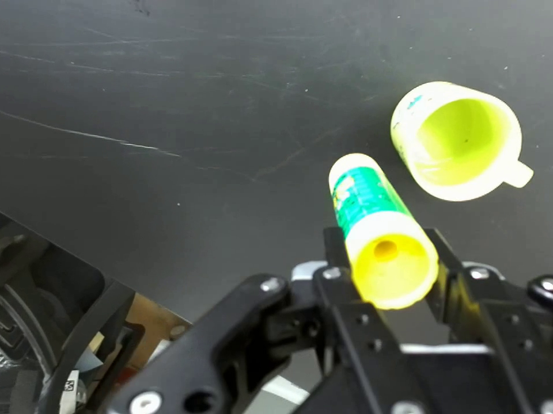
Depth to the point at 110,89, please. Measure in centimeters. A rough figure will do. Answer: 43 centimeters
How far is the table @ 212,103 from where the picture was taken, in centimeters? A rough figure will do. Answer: 42 centimeters
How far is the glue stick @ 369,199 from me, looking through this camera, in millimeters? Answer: 177 millimeters
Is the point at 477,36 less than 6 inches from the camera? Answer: No
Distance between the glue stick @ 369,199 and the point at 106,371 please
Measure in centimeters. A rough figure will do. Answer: 98 centimeters
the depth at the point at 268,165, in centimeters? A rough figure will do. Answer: 44 centimeters
